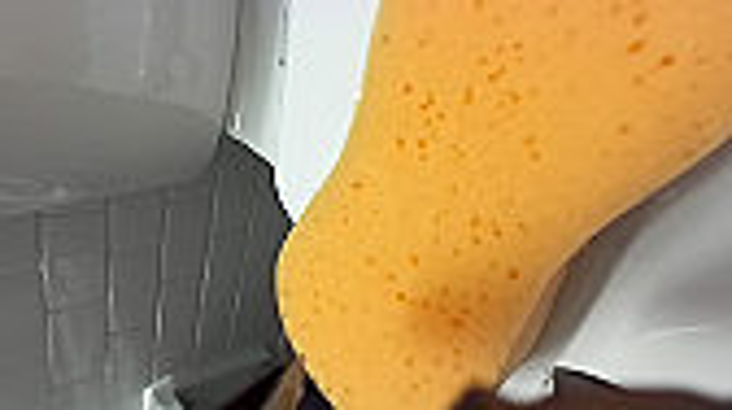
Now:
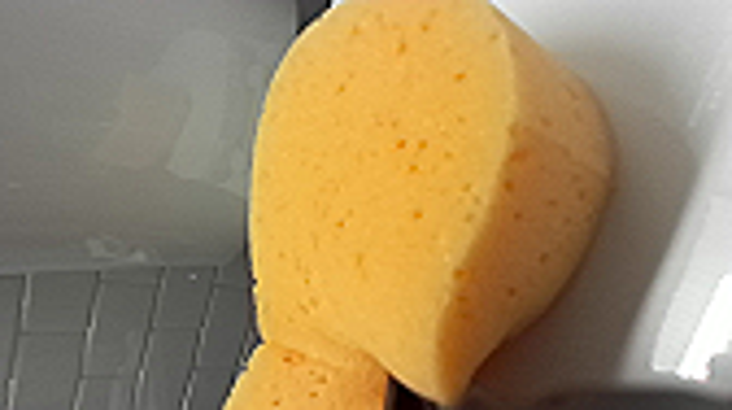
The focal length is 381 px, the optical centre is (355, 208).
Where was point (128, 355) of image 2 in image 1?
[92, 283]
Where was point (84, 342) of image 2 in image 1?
[42, 279]
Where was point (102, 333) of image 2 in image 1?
[58, 267]
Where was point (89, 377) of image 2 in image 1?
[55, 311]
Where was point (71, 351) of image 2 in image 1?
[28, 289]
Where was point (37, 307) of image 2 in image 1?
out of view
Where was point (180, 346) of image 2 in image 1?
[144, 265]
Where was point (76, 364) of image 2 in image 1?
[37, 301]
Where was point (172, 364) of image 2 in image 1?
[139, 283]
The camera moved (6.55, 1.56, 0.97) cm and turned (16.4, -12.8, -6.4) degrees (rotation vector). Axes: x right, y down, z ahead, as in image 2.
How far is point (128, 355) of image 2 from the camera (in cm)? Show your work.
Match in image 1: (92, 283)
Lens distortion: small
Corrected for the turn = (92, 283) rotated by (-16.4, 12.8, 6.4) degrees = (175, 363)
Parallax in x = 175 - 128 = 47 px
Pixels from centre = 175 - 355 = -180 px
Depth = (focal length * move right - pixels from centre * move ahead) / parallax = (381 * 6.55 - (-180) * 0.97) / 47 = (2495.55 - (-174.6)) / 47 = 2670.15 / 47 = 56.8 cm
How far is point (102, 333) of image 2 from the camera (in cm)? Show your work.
Match in image 1: (58, 267)
Lens distortion: small
Corrected for the turn = (58, 267) rotated by (-16.4, 12.8, 6.4) degrees = (151, 342)
Parallax in x = 151 - 102 = 49 px
Pixels from centre = 151 - 355 = -204 px
Depth = (focal length * move right - pixels from centre * move ahead) / parallax = (381 * 6.55 - (-204) * 0.97) / 49 = (2495.55 - (-197.88)) / 49 = 2693.43 / 49 = 55.0 cm
